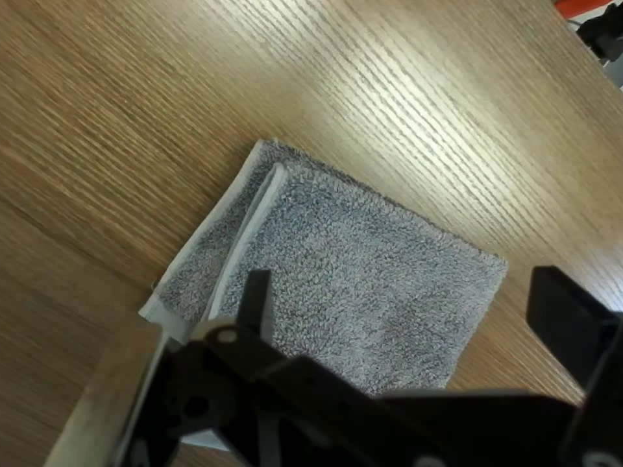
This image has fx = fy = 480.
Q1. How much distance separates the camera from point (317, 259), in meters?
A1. 0.304 meters

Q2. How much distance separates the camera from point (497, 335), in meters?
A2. 0.344 meters

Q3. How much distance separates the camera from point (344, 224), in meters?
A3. 0.302 meters

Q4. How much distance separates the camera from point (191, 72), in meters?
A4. 0.275 meters

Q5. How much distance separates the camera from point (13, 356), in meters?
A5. 0.284 meters

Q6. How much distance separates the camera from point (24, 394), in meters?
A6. 0.289 meters

